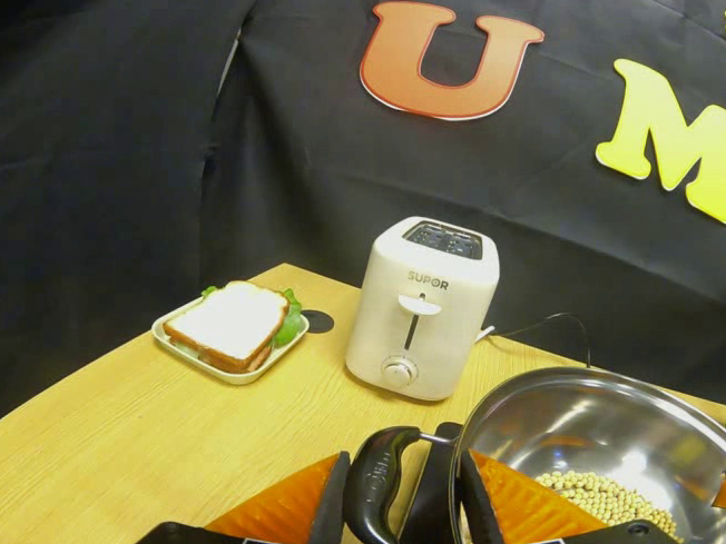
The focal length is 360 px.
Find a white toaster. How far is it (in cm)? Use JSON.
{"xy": [430, 278], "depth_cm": 29.3}
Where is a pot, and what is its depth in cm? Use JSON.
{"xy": [574, 417], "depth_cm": 23.1}
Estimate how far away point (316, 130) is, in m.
0.52
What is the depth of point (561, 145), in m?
0.50
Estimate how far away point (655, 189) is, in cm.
49.9
